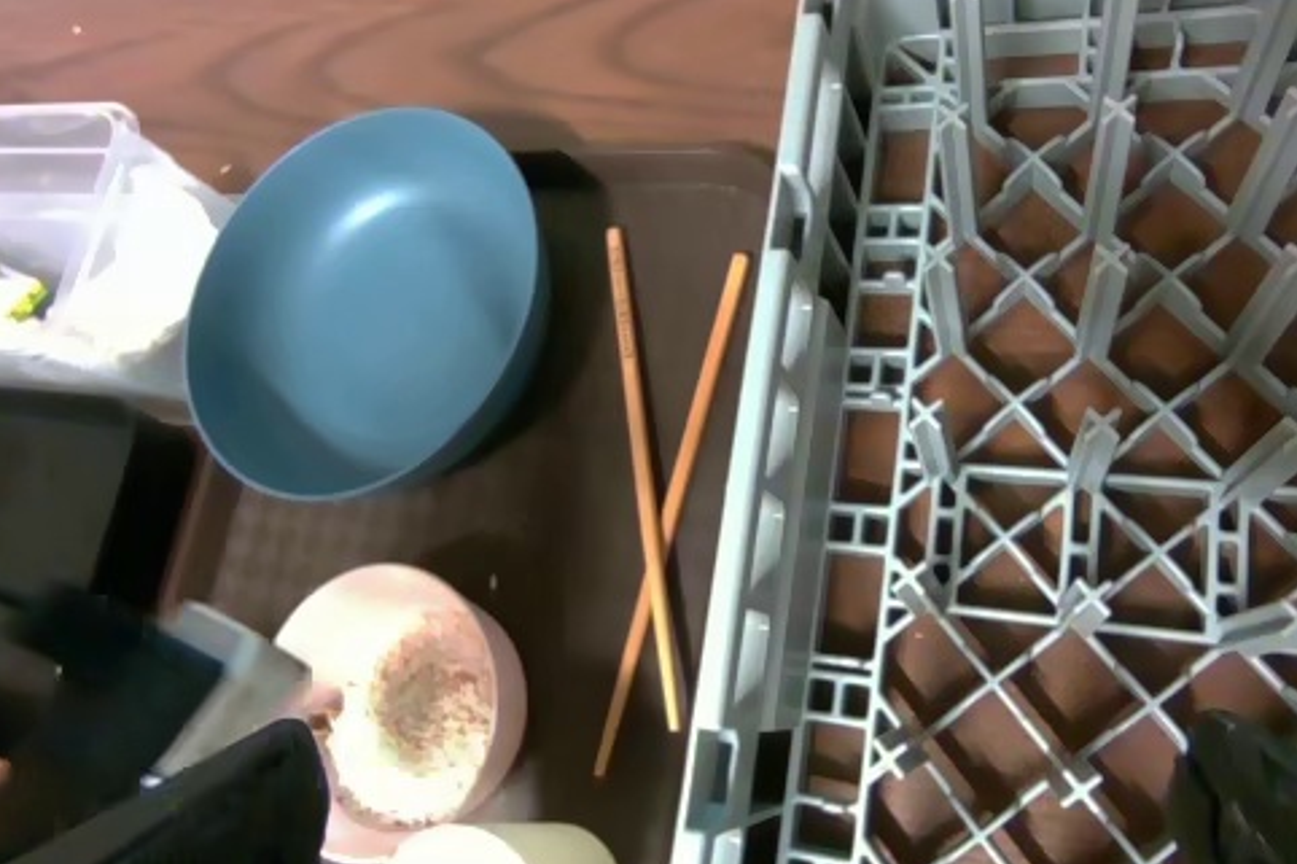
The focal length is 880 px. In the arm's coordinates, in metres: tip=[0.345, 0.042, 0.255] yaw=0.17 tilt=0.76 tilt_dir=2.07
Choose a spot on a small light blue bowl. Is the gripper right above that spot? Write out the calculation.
Small light blue bowl: pixel (369, 300)
Spot straight below the gripper: (934, 745)
Offset right in the picture: about -0.285 m
Offset up in the picture: about 0.224 m
Picture right, in the arm's axes = (cos(yaw), sin(yaw)) = (cos(0.17), sin(0.17)) = (0.986, 0.169)
Picture up, in the arm's axes = (-sin(yaw), cos(yaw)) = (-0.169, 0.986)
Move = offset right * picture right + offset up * picture up = -0.285 * (0.986, 0.169) + 0.224 * (-0.169, 0.986) = (-0.319, 0.173) m
Target = tip + move = (0.345, 0.042) + (-0.319, 0.173) = (0.026, 0.215) m
Distance to move = sqrt((-0.319)^2 + 0.173^2) = 0.363 m
Lined up (within 0.02 m)? 0.363 >= 0.02, so no
